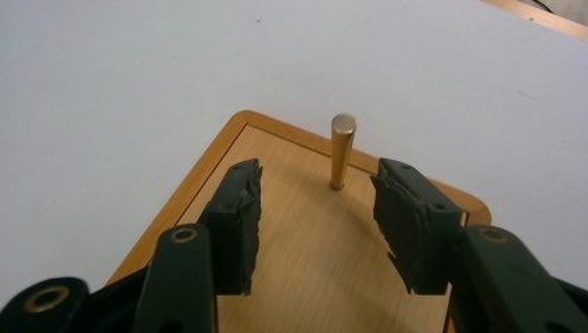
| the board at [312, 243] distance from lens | 14 cm |
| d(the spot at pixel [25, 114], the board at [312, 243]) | 18 cm |
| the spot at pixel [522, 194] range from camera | 15 cm |
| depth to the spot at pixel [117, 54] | 20 cm |
